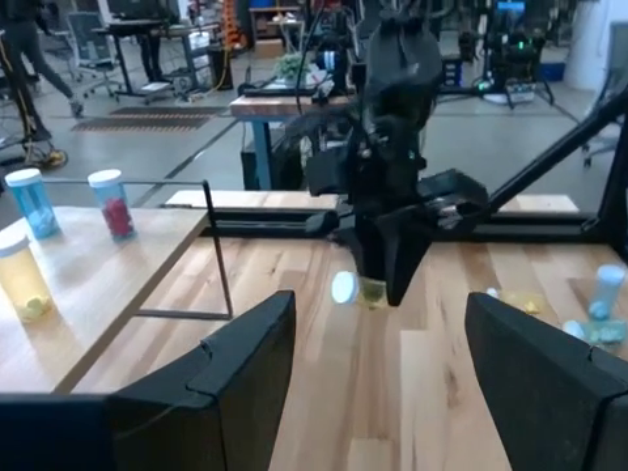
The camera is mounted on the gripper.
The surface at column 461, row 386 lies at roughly sixteen inches from the camera.
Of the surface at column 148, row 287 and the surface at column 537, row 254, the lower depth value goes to the surface at column 148, row 287.
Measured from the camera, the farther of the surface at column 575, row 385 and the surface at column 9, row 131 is the surface at column 9, row 131.
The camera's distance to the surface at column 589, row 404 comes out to two inches.
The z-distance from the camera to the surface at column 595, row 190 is one hundred two inches.
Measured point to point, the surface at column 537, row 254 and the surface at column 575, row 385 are twenty-four inches apart.
